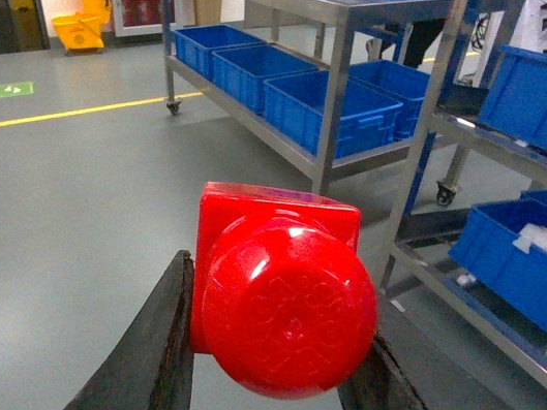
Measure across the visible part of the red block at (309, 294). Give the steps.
Actual size ≈ 3.2 cm
Opposite edges: (194, 286), (375, 300)
Size in the image = sqrt((375 - 194)^2 + (300 - 286)^2) = 182 px
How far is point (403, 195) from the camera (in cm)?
114.5
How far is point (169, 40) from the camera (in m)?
2.456
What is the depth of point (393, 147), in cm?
149.4
